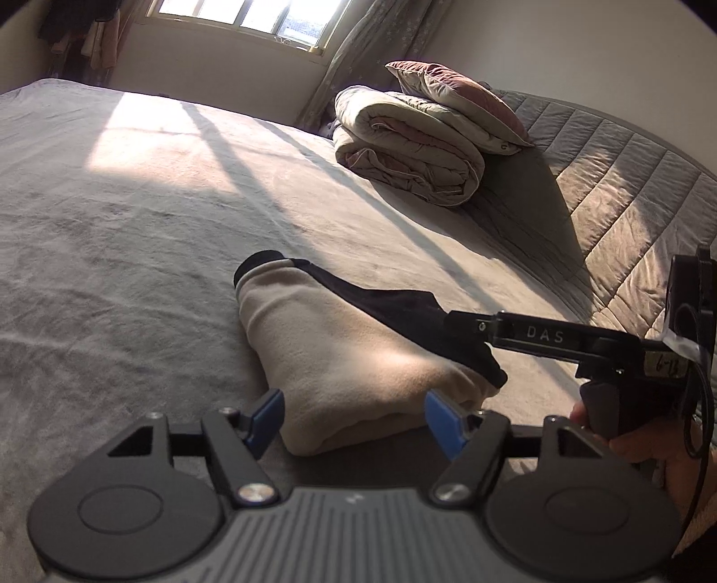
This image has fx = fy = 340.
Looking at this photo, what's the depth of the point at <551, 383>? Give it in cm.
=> Roughly 42.2cm.
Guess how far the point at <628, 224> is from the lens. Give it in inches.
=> I'd say 26.2in.
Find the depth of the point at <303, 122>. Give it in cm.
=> Around 204.7cm.
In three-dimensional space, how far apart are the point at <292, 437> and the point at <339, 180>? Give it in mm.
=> That's roughly 738mm.
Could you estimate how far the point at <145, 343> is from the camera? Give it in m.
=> About 0.201m from the camera.
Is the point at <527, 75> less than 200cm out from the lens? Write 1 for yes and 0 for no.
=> 1
